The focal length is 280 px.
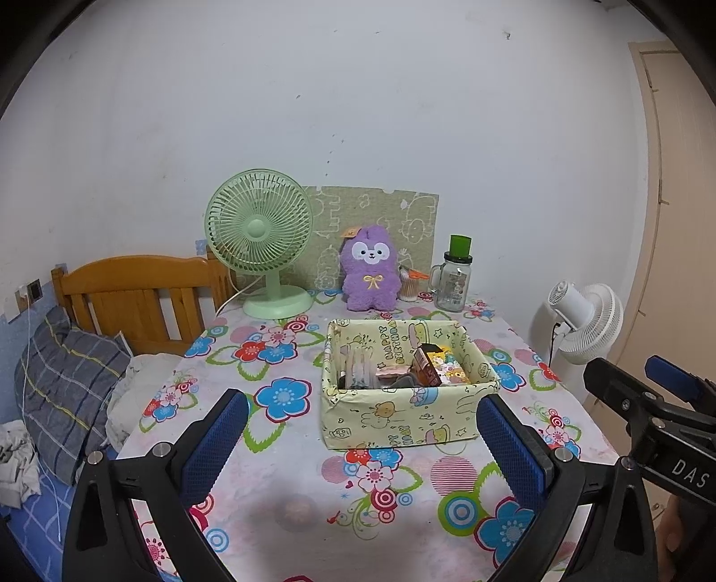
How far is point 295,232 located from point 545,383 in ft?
1.795

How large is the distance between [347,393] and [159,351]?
0.880m

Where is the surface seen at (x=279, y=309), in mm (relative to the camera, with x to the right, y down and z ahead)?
(-180, -9, 597)

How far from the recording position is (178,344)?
0.779 m

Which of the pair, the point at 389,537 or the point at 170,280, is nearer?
the point at 389,537

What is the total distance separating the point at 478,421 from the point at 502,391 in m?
0.351

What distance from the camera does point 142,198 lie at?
1.931ft

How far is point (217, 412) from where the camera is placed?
0.289ft

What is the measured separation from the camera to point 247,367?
432 millimetres

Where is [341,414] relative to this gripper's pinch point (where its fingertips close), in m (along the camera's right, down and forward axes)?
(-0.019, 0.067, 0.134)

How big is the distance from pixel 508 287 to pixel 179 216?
40.85 inches

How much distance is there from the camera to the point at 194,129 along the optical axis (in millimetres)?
532

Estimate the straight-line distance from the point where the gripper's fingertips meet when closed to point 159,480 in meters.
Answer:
0.098

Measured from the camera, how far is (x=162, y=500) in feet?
0.142

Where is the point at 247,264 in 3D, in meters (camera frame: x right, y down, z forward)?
(-0.225, -0.096, 0.509)

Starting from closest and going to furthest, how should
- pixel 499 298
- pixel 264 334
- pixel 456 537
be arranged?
pixel 456 537 < pixel 264 334 < pixel 499 298

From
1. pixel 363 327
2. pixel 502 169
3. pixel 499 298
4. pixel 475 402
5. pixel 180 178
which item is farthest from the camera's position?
pixel 499 298

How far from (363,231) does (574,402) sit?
2.001 feet

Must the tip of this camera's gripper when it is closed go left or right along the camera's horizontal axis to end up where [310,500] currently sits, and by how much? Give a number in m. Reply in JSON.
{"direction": "left", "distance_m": 0.052}

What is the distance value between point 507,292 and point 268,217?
2.450ft

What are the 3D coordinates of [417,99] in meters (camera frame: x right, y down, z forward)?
(0.151, -0.566, 0.557)

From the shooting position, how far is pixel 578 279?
0.813m

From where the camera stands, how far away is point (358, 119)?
579 millimetres

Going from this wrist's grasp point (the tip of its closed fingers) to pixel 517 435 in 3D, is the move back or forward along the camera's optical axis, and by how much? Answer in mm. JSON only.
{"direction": "back", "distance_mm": 55}

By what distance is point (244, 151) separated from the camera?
587 mm

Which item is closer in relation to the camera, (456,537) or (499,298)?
(456,537)
